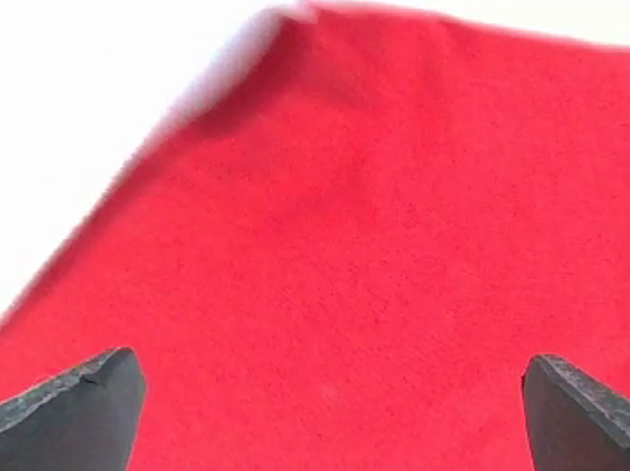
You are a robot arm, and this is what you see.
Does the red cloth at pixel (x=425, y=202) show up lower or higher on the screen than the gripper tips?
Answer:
higher
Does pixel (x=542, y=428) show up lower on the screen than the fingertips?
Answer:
yes
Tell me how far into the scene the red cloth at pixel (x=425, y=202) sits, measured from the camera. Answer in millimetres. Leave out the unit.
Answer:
222
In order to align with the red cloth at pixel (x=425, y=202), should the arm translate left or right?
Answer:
right
